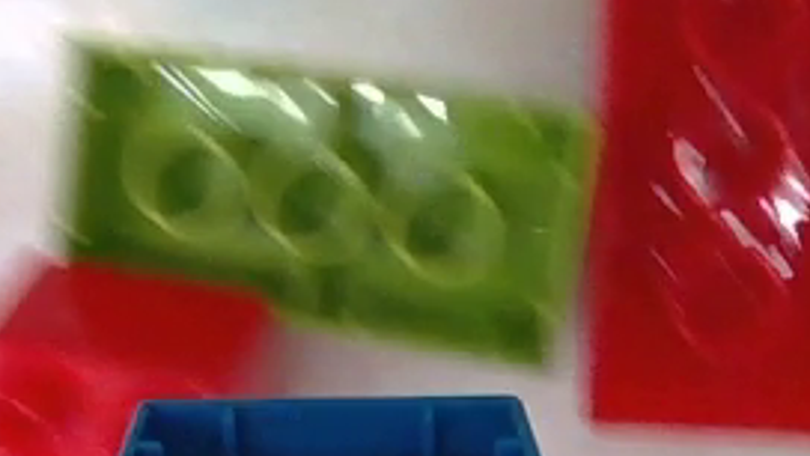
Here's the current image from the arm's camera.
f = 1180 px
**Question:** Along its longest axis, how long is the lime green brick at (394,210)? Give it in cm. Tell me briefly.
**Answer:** Estimated 6.2 cm.

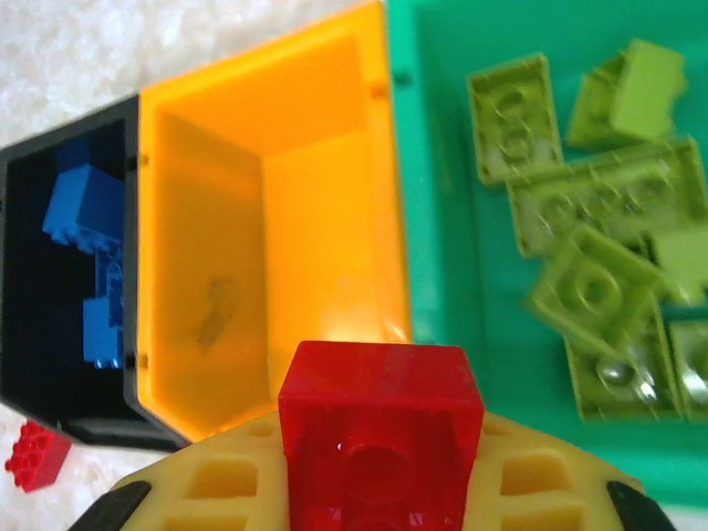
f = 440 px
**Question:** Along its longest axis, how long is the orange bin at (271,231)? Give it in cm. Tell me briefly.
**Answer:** Estimated 17.2 cm.

